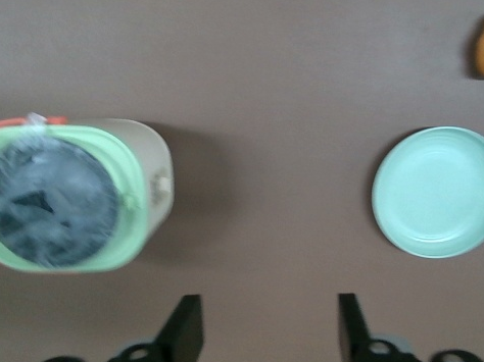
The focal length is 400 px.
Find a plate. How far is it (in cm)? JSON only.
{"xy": [442, 191], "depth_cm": 58.7}
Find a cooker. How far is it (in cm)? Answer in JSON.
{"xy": [68, 195], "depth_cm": 39.5}
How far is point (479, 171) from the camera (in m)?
0.58
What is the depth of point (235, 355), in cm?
63.8
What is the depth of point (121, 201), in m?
0.41
